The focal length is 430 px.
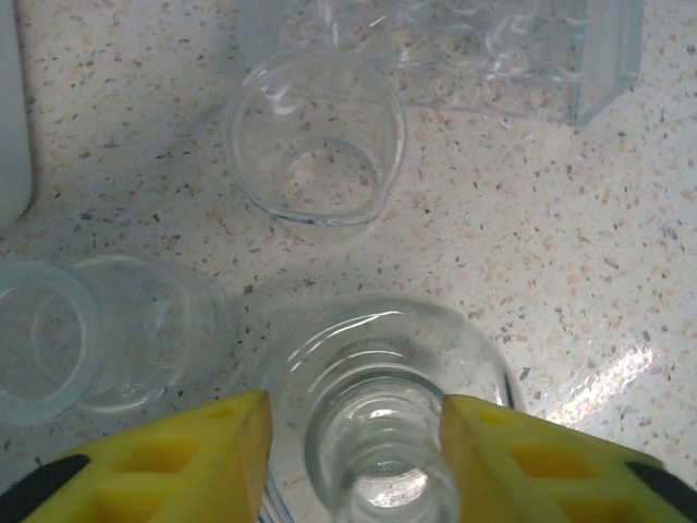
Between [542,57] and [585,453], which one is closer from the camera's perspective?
[585,453]

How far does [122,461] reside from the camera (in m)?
0.06

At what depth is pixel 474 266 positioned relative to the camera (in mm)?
164

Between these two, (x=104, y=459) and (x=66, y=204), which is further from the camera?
(x=66, y=204)

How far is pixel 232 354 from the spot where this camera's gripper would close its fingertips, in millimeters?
85

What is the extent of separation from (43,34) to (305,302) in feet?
0.54

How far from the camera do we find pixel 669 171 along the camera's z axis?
16.5 cm

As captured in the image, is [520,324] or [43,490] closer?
[43,490]

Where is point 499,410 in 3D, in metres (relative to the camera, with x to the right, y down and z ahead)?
(0.029, 0.028, 0.080)

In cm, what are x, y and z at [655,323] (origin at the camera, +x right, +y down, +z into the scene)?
(11.6, 2.3, 15.9)

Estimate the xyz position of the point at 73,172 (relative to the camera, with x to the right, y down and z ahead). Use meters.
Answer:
(-0.114, -0.037, 0.175)

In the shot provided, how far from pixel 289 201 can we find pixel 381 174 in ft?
0.13

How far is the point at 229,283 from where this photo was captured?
167 millimetres

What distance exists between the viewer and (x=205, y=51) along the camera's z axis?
179mm

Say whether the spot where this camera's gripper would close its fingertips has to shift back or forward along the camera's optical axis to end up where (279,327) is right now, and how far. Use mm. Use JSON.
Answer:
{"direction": "forward", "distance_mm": 71}

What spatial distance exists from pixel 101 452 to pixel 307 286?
0.11 meters

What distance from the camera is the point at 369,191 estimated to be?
0.556ft

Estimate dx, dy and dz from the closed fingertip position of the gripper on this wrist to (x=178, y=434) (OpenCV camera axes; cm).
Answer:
(-3.0, -0.5, -2.3)

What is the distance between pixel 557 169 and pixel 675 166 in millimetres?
46

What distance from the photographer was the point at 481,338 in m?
0.15

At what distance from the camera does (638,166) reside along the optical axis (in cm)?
16.6

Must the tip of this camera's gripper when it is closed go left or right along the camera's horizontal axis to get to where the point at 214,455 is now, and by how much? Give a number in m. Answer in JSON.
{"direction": "left", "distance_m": 0.022}

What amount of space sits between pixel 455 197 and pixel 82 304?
0.13 m

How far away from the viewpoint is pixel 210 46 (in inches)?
7.04

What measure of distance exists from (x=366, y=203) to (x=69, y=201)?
0.12 m
